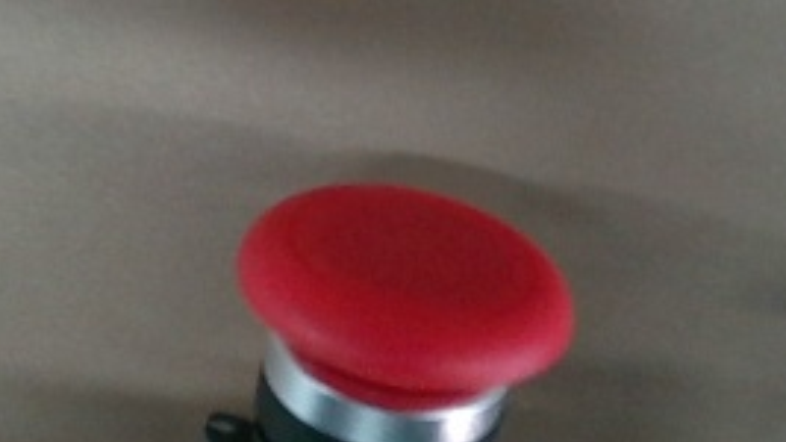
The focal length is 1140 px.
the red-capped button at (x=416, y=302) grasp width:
3.6 cm
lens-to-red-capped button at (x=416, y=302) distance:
12.3 cm
